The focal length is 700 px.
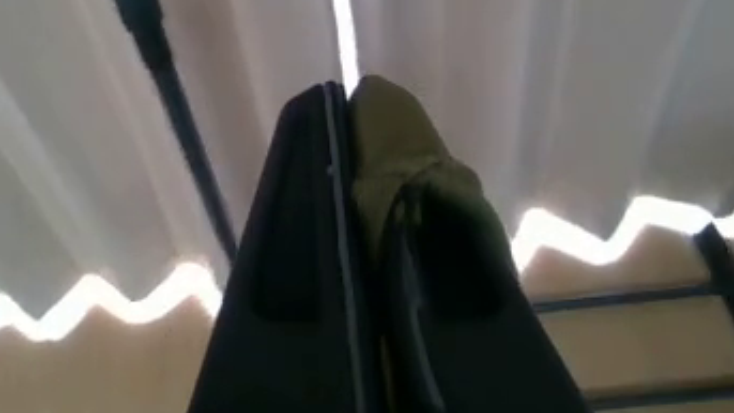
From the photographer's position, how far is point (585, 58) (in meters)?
0.869

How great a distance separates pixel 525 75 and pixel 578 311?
1.619 feet

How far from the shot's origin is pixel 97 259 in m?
1.140

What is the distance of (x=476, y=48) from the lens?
2.764 ft

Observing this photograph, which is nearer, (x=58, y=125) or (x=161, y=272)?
(x=58, y=125)

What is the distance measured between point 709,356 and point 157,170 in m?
0.889

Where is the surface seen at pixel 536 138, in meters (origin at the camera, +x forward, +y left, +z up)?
(1.004, -0.230, 0.098)

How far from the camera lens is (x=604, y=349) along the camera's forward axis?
1.186 m

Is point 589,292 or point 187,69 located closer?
point 187,69

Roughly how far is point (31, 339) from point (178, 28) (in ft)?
2.528

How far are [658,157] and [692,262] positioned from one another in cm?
27.5

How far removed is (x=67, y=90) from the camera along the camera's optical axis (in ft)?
2.669

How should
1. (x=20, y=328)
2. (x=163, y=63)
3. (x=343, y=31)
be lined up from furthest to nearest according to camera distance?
1. (x=20, y=328)
2. (x=343, y=31)
3. (x=163, y=63)

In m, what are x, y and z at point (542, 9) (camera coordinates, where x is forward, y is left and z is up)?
(0.793, -0.193, 0.221)

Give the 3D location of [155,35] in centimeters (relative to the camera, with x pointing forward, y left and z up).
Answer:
(52.8, 16.4, 13.3)

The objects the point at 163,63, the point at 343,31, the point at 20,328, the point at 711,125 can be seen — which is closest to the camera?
the point at 163,63

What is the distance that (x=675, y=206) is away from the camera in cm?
120.0

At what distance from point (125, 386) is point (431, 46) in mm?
792

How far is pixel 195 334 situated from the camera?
125.2 centimetres

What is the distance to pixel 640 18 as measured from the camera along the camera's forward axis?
2.689 ft

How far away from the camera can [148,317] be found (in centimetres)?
127.4

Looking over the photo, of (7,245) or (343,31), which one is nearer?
(343,31)

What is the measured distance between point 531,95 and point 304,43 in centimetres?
30.5
